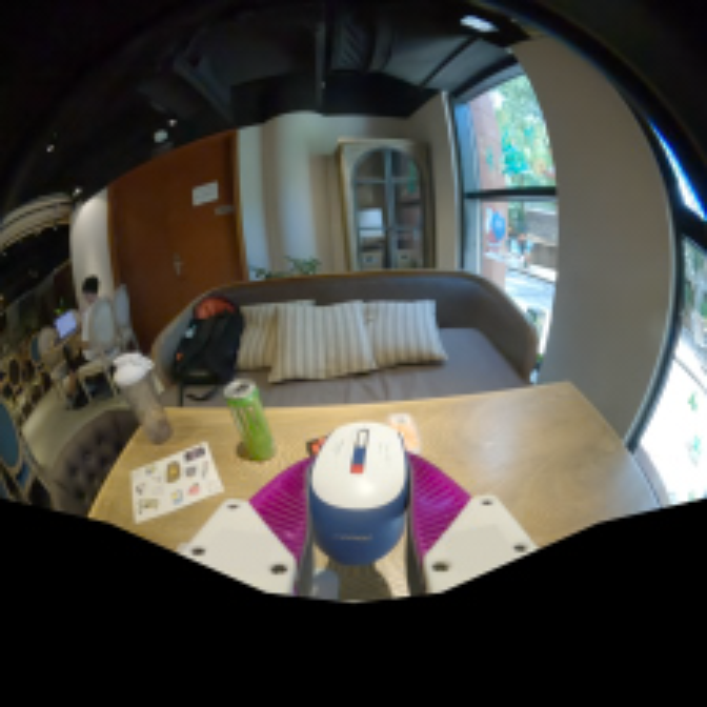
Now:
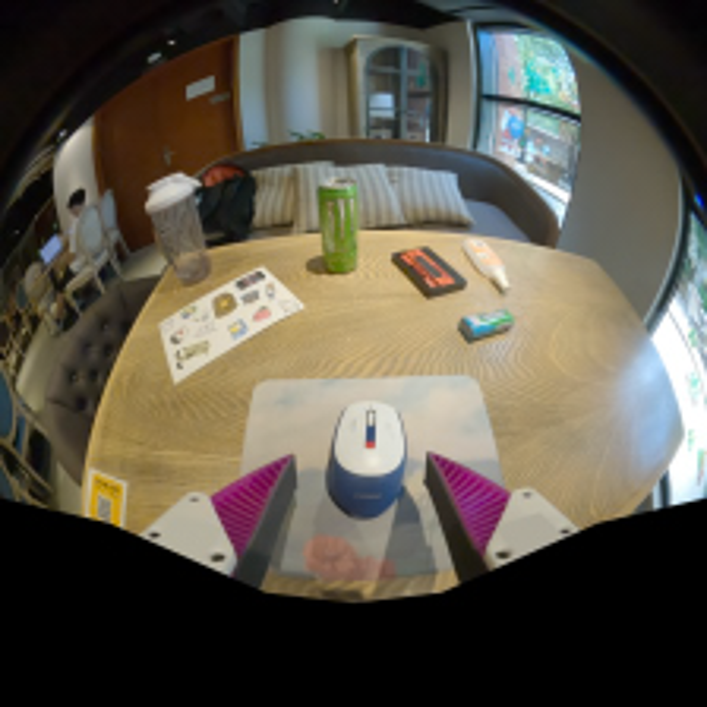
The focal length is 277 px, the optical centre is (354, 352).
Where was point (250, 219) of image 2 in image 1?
[234, 361]
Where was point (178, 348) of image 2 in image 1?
[140, 498]
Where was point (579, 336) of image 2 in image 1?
hidden
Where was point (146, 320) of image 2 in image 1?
[124, 463]
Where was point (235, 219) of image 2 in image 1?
[219, 360]
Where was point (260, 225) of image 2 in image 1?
[244, 367]
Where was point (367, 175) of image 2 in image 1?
[343, 316]
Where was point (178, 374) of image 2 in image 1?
[138, 517]
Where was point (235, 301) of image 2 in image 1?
[180, 471]
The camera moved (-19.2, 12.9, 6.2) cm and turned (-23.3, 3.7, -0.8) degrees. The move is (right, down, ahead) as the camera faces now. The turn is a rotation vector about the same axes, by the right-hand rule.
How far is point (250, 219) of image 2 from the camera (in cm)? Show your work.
In image 1: (234, 361)
Lens distortion: too large to triangulate
Depth ≈ 105.8 cm
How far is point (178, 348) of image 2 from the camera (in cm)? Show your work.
In image 1: (140, 498)
Lens distortion: too large to triangulate
Depth ≈ 34.6 cm
